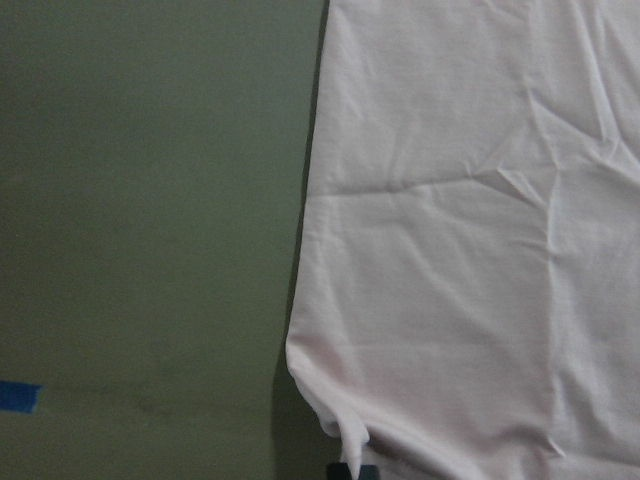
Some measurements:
Q: What's the z-distance of point <455, 69> from the camera? (in m) Roughly is fine. Return JSON.
A: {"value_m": 0.21}
Q: What's the z-distance of point <618, 169> from the camera? (in m) Roughly is fine. Return JSON.
A: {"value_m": 0.21}
Q: What's the z-distance of point <189, 363> from the camera? (in m) Roughly is fine. Return JSON.
A: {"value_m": 0.18}
Q: What's the z-distance of point <245, 372> from the camera? (in m) Roughly is fine. Return JSON.
A: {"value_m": 0.18}
Q: What's the z-distance of point <111, 311> from the camera? (in m) Roughly is fine. Return JSON.
A: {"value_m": 0.18}
Q: What's the z-distance of point <230, 137> from the camera? (in m) Roughly is fine. Return JSON.
A: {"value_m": 0.19}
Q: Distance from camera to point <344, 77>: does it exceed 0.5 m? Return JSON.
A: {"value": false}
